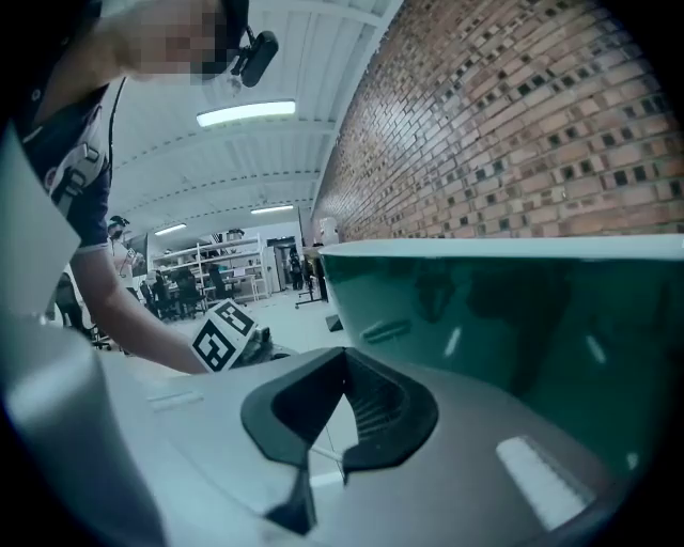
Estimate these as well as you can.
[INFO] distant one of the point at (388, 221), the point at (275, 311): point at (275, 311)
[INFO] camera depth of the point at (279, 254) (centimetres): 460
[INFO] the point at (227, 268) camera depth (centimetres): 408
[INFO] estimated 3D distance, the point at (279, 254) to the point at (227, 268) (centimetres): 160
[INFO] the point at (265, 157) range from camera (centimetres): 253
